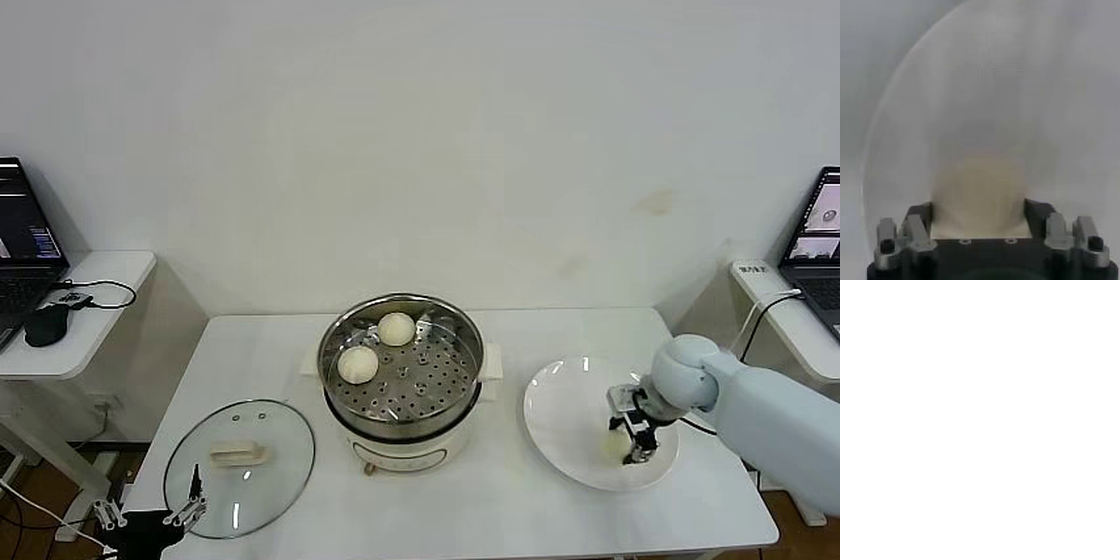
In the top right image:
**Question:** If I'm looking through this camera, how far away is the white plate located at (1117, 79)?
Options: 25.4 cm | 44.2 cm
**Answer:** 25.4 cm

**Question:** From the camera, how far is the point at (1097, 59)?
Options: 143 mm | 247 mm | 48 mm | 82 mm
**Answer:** 247 mm

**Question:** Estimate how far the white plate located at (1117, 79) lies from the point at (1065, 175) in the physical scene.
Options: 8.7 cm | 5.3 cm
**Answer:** 8.7 cm

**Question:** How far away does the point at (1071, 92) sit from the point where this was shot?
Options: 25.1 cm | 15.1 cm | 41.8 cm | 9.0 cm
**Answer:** 25.1 cm

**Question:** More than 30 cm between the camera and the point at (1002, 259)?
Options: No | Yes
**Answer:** No

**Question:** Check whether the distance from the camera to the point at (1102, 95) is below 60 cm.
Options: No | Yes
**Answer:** Yes

